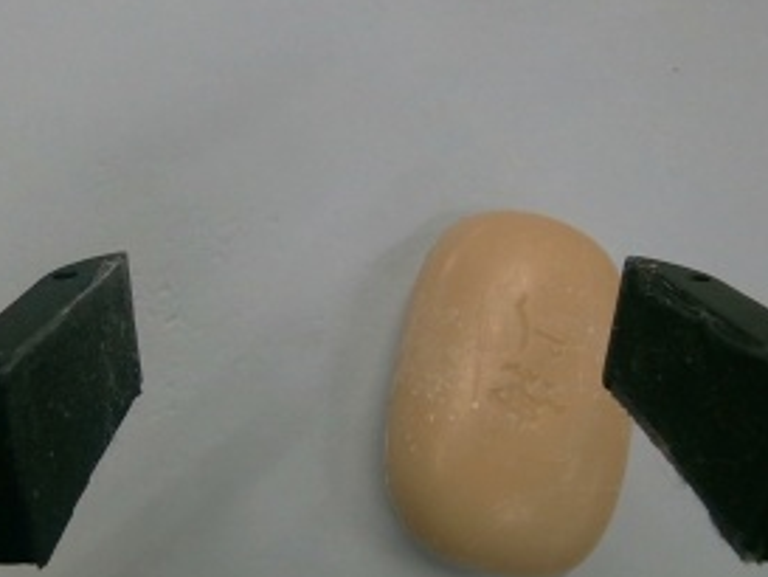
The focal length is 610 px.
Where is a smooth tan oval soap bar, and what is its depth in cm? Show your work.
Position in the image: (507, 454)
Opposite edges: (484, 570), (543, 218)
Size in the image = sqrt((543 - 484)^2 + (570 - 218)^2) = 357 px
Real size ≈ 8.5 cm
Distance from the camera = focal length * real size / size in the image = 610 * 8.5 / 357 = 14.5 cm
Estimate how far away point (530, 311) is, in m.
0.14
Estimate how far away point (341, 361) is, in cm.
16.6
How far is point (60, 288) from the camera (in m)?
0.09
